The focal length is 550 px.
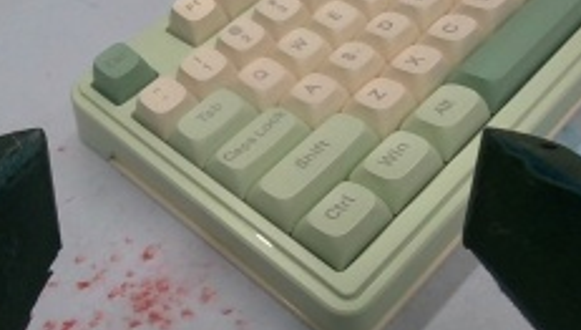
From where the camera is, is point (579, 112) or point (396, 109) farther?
point (579, 112)

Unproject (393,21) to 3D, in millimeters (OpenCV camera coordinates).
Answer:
(35, -49, 195)

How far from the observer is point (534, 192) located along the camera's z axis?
9.0 cm

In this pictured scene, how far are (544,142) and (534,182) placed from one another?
0.042ft

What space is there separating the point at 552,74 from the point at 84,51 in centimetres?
21.0

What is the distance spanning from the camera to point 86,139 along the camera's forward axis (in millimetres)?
222

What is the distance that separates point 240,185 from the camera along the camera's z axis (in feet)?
0.530

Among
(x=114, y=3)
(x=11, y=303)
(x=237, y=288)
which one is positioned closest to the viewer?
(x=11, y=303)

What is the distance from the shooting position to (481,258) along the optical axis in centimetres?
10.4

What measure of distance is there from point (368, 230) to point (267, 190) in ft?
0.098

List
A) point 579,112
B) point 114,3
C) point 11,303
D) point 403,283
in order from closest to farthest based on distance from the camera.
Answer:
point 11,303, point 403,283, point 579,112, point 114,3

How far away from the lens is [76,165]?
0.717ft

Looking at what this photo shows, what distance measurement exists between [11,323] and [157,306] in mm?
93

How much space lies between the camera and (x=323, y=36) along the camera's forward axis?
20.0 cm

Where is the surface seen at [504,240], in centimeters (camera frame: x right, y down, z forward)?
(3.6, 1.3, 9.7)

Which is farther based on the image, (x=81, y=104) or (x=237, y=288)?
(x=81, y=104)

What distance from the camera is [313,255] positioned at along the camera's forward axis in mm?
150

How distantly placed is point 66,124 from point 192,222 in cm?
9.6

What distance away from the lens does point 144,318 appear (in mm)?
167

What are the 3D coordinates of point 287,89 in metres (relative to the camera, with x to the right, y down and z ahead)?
(-0.001, -0.025, 0.186)

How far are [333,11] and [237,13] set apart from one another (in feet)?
0.124

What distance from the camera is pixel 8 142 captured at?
0.091 metres

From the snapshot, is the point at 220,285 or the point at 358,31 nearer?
the point at 220,285
